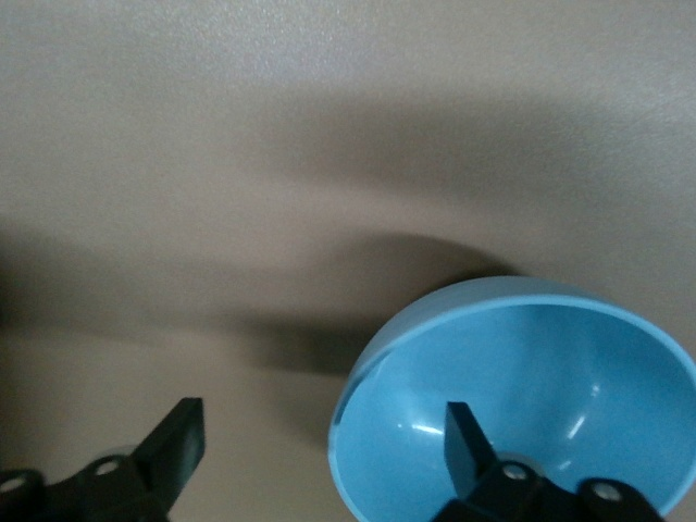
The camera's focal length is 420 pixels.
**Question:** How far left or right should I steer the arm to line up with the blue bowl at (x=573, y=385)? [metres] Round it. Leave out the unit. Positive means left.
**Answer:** -0.11

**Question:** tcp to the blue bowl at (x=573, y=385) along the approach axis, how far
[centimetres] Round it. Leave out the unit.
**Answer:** 3

